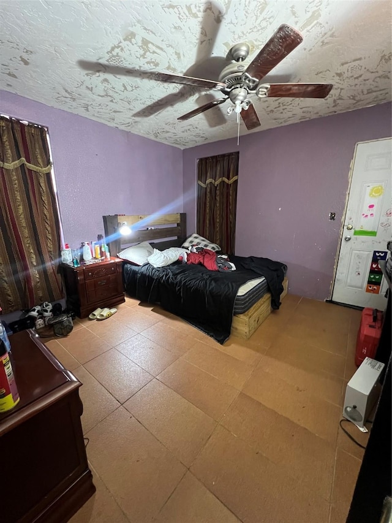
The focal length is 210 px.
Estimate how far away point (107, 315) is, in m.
2.70
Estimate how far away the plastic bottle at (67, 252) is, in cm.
267.6
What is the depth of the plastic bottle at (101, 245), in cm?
310.1
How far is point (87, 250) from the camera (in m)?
2.84
